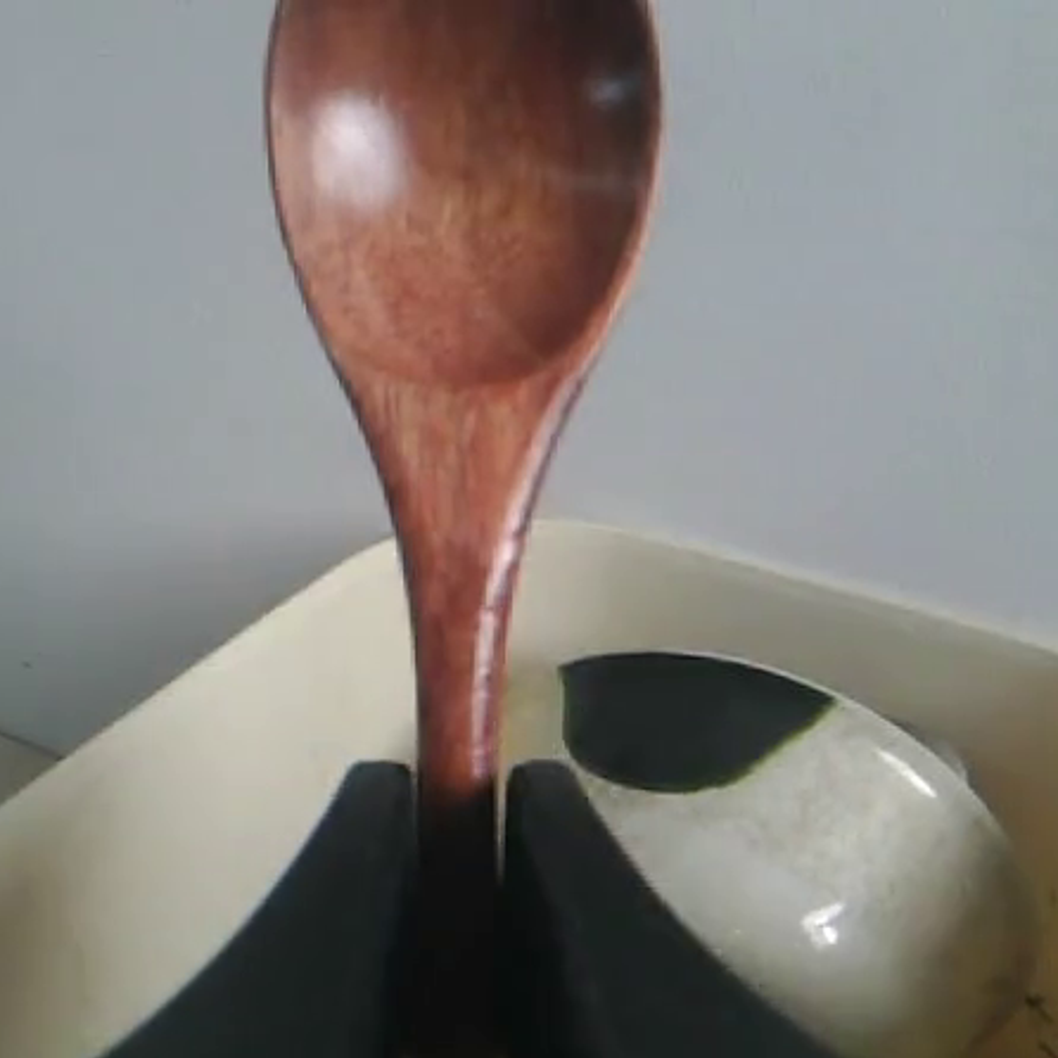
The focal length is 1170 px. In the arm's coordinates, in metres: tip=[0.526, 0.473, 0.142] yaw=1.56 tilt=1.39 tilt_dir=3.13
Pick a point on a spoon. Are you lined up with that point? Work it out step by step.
Spoon: at (461, 190)
Going straight down, the gripper lands at: (465, 850)
Gap right in the picture ≈ -0.001 m
Gap up in the picture ≈ 0.023 m
Picture right, in the arm's axes = (cos(yaw), sin(yaw)) = (cos(1.56), sin(1.56)) = (0.011, 1.000)
Picture up, in the arm's axes = (-sin(yaw), cos(yaw)) = (-1.000, 0.011)
Move = gap right * picture right + gap up * picture up = -0.001 * (0.011, 1.000) + 0.023 * (-1.000, 0.011) = (-0.023, -0.001) m
Target = tip + move = (0.526, 0.473) + (-0.023, -0.001) = (0.503, 0.472) m
Length of the move = sqrt((-0.023)^2 + (-0.001)^2) = 0.023 m
Lined up (within 0.02 m)? 0.023 >= 0.02, so no
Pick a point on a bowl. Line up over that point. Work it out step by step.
Bowl: at (814, 878)
Going straight down, the gripper lands at: (465, 850)
Gap right in the picture ≈ 0.066 m
Gap up in the picture ≈ 0.062 m (as if seen from straight overhead; perspective puts the point's pixel below the landing spot)
Picture right, in the arm's axes = (cos(yaw), sin(yaw)) = (cos(1.56), sin(1.56)) = (0.011, 1.000)
Picture up, in the arm's axes = (-sin(yaw), cos(yaw)) = (-1.000, 0.011)
Move = gap right * picture right + gap up * picture up = 0.066 * (0.011, 1.000) + 0.062 * (-1.000, 0.011) = (-0.061, 0.067) m
Target = tip + move = (0.526, 0.473) + (-0.061, 0.067) = (0.465, 0.540) m
Length of the move = sqrt((-0.061)^2 + 0.067^2) = 0.091 m
Already lined up (within 0.02 m)? 0.091 >= 0.02, so no
